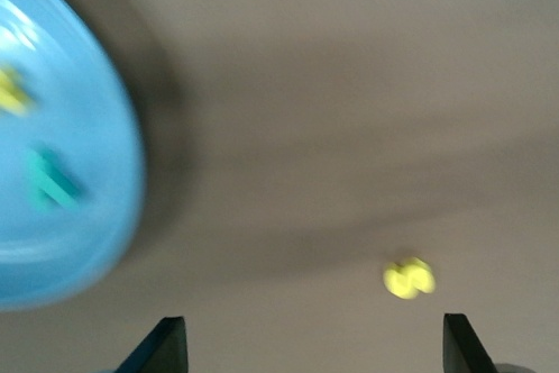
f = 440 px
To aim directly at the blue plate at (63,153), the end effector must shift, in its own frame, up.
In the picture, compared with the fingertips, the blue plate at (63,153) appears higher.
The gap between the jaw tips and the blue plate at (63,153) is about 16 cm.
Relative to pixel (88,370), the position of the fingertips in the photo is higher.
